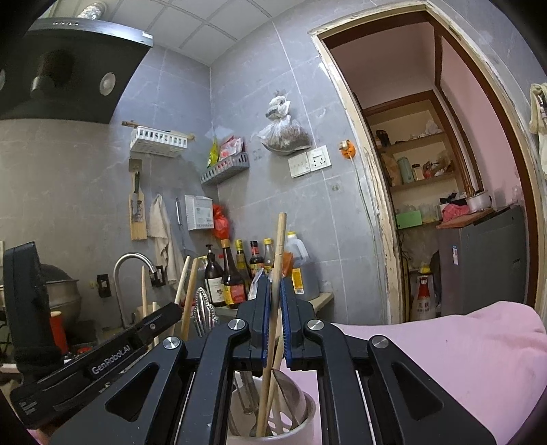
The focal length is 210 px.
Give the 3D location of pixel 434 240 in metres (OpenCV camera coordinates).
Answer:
(1.470, 0.109, 1.472)

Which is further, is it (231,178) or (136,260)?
(231,178)

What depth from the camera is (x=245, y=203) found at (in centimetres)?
97.9

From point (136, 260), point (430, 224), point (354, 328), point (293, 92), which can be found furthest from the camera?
point (430, 224)

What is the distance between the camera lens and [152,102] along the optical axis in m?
0.81

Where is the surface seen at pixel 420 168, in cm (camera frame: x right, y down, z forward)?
(136.3, -54.9, 151.4)

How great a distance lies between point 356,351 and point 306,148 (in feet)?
2.63

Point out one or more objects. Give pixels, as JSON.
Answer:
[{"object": "white utensil cup", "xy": [304, 424]}, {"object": "holder", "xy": [304, 407]}]

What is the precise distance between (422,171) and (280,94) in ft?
4.90

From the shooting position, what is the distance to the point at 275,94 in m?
0.86

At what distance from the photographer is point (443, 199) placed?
136.7cm

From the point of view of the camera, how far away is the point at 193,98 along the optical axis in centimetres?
104.2

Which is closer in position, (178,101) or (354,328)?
(354,328)

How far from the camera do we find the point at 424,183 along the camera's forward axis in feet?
4.96

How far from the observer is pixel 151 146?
28.61 inches

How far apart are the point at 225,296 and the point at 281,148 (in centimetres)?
60.5

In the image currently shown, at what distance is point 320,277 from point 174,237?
0.60 m

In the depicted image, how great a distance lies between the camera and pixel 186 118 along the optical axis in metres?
0.99
